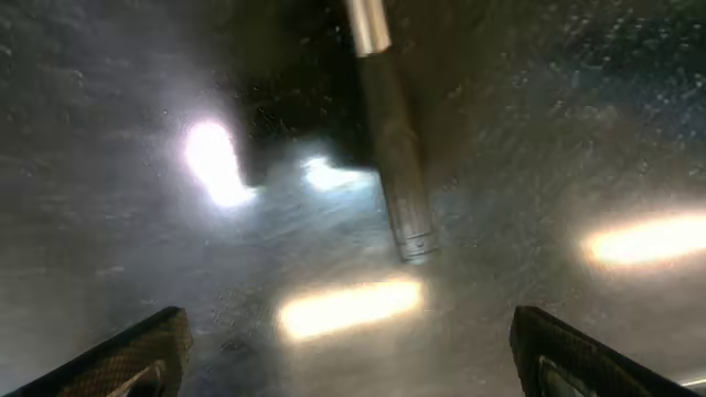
(1) Figure out the depth difference between the spot at 468,365 and the closer spot at 377,201
In m, please.
Solution: 0.04
